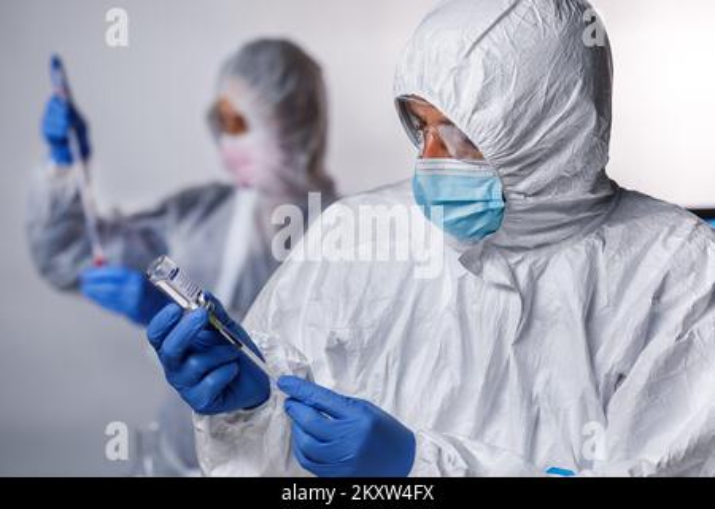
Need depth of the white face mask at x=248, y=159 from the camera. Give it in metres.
roughly 3.37 metres

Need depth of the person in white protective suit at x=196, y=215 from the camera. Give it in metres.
roughly 3.40 metres

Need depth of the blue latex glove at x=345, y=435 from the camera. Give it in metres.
roughly 2.07 metres

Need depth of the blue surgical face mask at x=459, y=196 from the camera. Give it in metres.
roughly 2.19 metres

